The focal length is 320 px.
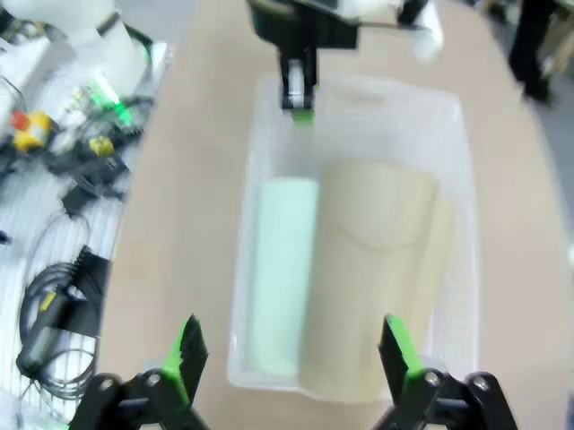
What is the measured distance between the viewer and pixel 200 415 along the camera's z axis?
288mm

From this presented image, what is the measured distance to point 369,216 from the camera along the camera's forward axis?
0.654 ft

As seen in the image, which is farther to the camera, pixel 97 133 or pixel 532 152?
pixel 97 133

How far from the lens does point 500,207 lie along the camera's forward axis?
359 mm

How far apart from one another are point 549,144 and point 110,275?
2047 millimetres

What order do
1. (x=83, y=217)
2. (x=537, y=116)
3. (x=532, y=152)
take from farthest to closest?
(x=537, y=116) → (x=83, y=217) → (x=532, y=152)

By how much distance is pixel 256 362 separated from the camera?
25.3 centimetres

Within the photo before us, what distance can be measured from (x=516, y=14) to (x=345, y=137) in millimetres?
2489

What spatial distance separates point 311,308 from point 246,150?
0.231 metres

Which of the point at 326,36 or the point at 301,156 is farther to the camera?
the point at 301,156

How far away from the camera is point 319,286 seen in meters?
0.222

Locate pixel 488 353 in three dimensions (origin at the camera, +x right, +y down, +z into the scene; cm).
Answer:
(22.6, 14.1, 30.2)

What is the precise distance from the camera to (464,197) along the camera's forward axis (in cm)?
28.3

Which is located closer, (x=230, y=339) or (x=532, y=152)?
(x=230, y=339)

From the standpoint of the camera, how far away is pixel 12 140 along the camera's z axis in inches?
20.49

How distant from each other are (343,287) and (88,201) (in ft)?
1.685

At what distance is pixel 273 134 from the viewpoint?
39.4cm

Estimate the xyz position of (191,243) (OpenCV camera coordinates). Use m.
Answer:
(-0.107, 0.016, 0.350)

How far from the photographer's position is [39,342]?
1.293 feet

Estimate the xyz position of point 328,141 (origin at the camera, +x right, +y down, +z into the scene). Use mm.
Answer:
(49, -106, 390)

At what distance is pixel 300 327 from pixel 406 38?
19.11 inches

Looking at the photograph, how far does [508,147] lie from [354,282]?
0.366 m

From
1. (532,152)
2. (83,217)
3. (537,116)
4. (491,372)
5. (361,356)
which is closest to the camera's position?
(361,356)
